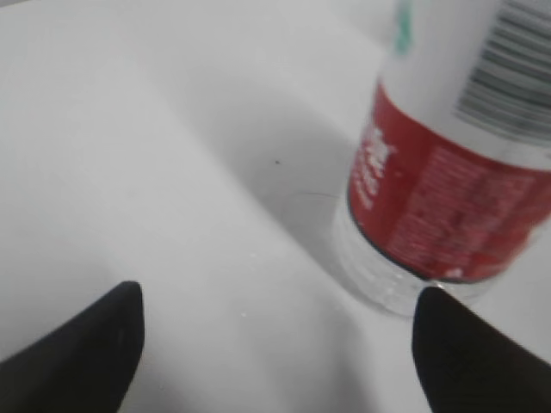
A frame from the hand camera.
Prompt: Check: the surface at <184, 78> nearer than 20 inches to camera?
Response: Yes

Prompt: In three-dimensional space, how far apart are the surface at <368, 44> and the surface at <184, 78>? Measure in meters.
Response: 0.127

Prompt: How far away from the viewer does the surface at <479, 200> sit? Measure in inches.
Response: 3.9

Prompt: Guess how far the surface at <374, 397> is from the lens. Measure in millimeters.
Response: 140

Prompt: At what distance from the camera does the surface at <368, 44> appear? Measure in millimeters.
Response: 287

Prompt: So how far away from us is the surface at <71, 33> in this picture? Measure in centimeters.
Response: 26.8

